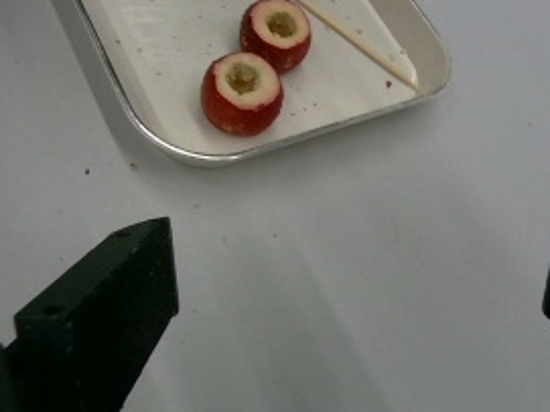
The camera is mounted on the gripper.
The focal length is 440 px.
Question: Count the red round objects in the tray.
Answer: Two red round objects

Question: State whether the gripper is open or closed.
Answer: The gripper is open.

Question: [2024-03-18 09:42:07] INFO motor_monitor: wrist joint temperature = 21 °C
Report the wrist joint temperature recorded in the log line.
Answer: The wrist joint temperature is 21 °C.

Question: depth of the fruit @ 242,90
No need to be exact.
Answer: Approximately 168 mm.

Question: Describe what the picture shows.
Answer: Two red, round, fruit-like objects with hollowed tops sit beside a thin wooden stick in a shallow white metal tray on a pale surface, with dark gripper fingers at the photo's edges.

Question: What's the range from the camera to the skewer @ 337,27? No need to be exact.
Answer: About 216 mm.

Question: What's the camera's distance to the point at 100,153? No need to be exact.
Answer: That's 163 mm.

